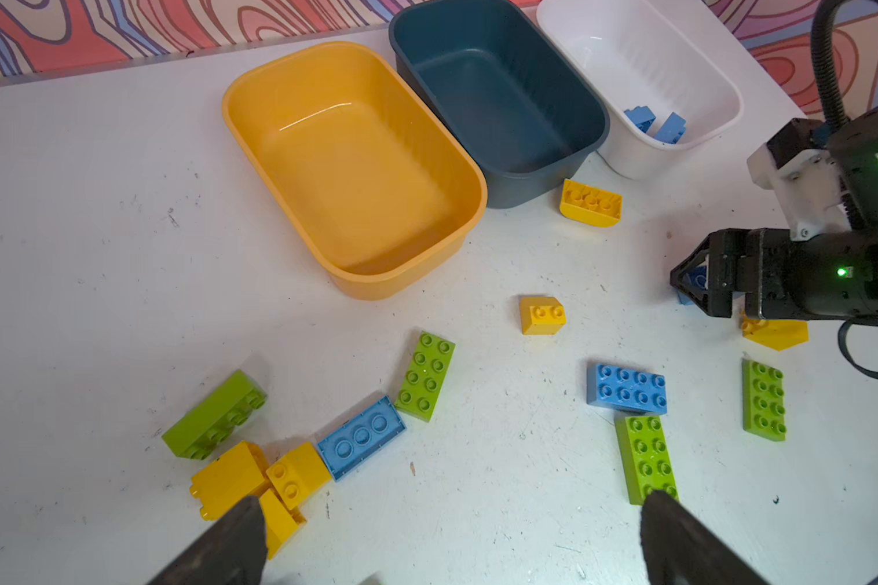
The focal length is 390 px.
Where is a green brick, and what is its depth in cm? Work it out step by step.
Pixel: (207, 424)
Edges: (201, 402), (229, 434)
Apparent size = √((229 - 201)² + (434 - 402)²) = 43 px
Real size ≈ 3.2 cm
Distance from the camera = focal length × real size / apparent size = 390 × 3.2 / 43 = 29.0 cm
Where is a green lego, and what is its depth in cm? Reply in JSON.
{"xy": [763, 381], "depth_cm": 36.3}
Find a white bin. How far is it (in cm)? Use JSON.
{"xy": [639, 62], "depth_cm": 51.9}
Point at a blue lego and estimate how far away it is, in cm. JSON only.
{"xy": [373, 427], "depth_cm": 31.1}
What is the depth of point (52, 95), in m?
0.41
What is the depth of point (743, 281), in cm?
31.2
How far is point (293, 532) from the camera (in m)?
0.27
